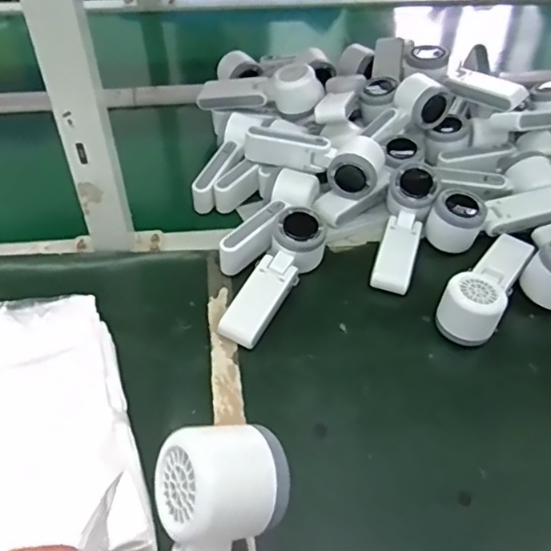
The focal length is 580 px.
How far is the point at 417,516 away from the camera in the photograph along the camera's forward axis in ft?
1.553

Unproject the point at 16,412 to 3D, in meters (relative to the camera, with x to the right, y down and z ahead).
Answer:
(-0.202, 0.107, 0.451)

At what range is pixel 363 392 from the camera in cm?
54.8

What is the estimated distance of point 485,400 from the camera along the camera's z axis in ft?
1.794

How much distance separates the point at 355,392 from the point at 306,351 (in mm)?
63

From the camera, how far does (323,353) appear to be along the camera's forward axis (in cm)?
57.2

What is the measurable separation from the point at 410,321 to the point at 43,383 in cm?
36.1

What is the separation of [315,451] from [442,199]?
0.320 m

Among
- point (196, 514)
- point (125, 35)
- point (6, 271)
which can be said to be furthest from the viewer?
point (125, 35)

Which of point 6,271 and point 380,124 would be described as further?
point 380,124

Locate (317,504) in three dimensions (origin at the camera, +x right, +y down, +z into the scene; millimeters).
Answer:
(35, 191, 482)

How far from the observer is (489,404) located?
1.781 ft

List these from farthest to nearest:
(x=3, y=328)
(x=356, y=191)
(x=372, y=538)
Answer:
1. (x=356, y=191)
2. (x=3, y=328)
3. (x=372, y=538)

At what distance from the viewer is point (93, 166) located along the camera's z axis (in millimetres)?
565

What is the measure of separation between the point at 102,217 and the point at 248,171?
19.2 centimetres

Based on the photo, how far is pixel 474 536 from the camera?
46.0 cm

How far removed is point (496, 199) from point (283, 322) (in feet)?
0.991

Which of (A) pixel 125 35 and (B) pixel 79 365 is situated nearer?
(B) pixel 79 365

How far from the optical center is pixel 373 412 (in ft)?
1.758

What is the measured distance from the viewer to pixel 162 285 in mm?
618

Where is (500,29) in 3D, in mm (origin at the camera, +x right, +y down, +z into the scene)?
(992, -1084, 2541)

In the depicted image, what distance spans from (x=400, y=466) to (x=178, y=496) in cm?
26.5

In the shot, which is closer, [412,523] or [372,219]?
[412,523]
